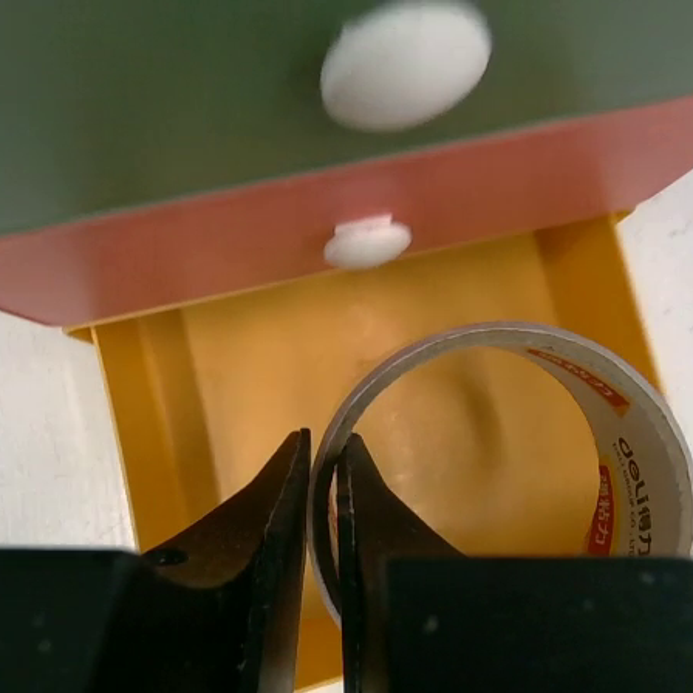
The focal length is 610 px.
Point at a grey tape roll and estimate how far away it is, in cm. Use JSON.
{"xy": [653, 480], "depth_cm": 13.7}
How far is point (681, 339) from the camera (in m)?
0.26
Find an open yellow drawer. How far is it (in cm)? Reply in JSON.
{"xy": [243, 402], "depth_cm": 25.4}
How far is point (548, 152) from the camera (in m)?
0.13
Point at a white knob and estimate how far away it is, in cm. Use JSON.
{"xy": [406, 62], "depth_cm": 7.0}
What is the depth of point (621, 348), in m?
0.22
